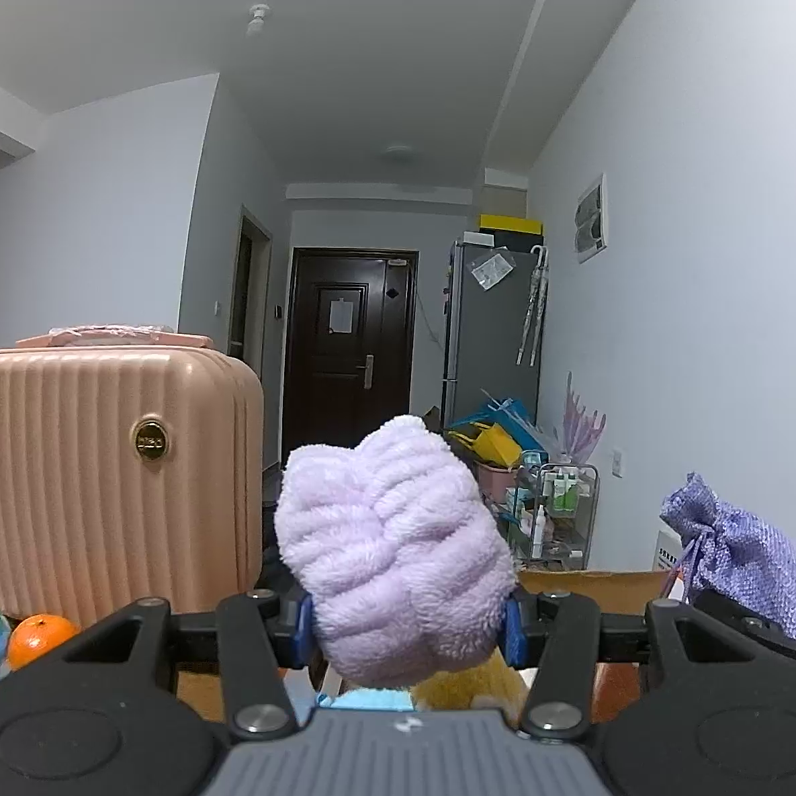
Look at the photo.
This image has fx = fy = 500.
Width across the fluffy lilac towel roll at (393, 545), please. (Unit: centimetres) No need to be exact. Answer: 5 centimetres or so.
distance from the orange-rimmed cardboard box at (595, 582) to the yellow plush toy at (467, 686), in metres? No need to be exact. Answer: It comes to 0.24 metres.
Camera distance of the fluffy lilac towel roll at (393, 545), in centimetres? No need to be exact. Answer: Around 12 centimetres.
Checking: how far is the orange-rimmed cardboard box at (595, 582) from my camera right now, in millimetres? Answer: 413 millimetres from the camera.
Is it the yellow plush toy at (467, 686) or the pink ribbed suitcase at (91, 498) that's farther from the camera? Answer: That would be the pink ribbed suitcase.
